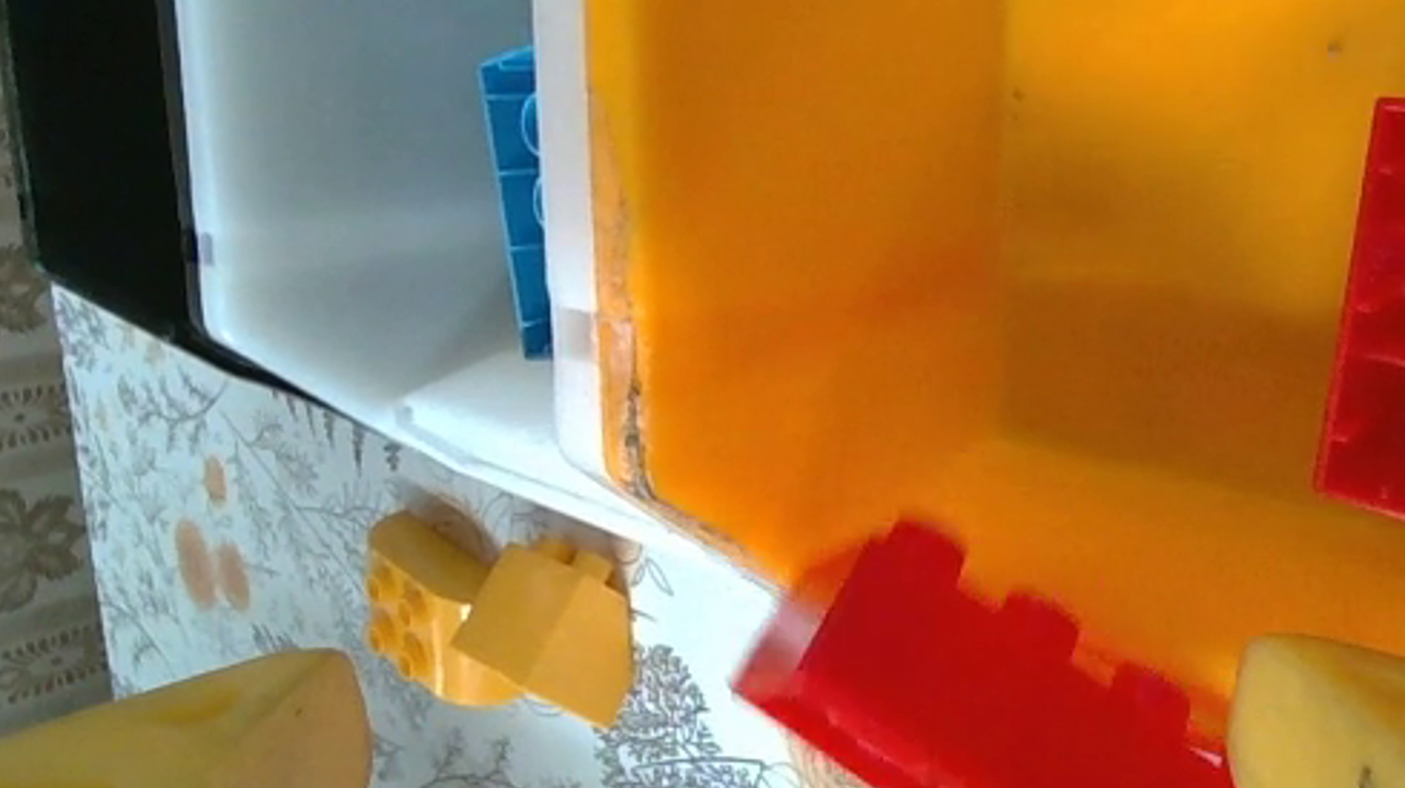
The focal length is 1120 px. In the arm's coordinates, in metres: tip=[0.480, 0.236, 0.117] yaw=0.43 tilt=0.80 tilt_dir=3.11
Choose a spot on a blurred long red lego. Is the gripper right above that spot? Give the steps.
Blurred long red lego: pixel (1007, 729)
Where the gripper would land: (1235, 449)
Offset right in the picture: about -0.003 m
Offset up in the picture: about -0.022 m
Picture right, in the arm's axes = (cos(yaw), sin(yaw)) = (cos(0.43), sin(0.43)) = (0.909, 0.417)
Picture up, in the arm's axes = (-sin(yaw), cos(yaw)) = (-0.417, 0.909)
Move = offset right * picture right + offset up * picture up = -0.003 * (0.909, 0.417) + (-0.022) * (-0.417, 0.909) = (0.006, -0.021) m
New position = tip + move = (0.480, 0.236) + (0.006, -0.021) = (0.486, 0.215) m
Length of the move = sqrt(0.006^2 + (-0.021)^2) = 0.022 m
Lined up (within 0.02 m)? 0.022 >= 0.02, so no
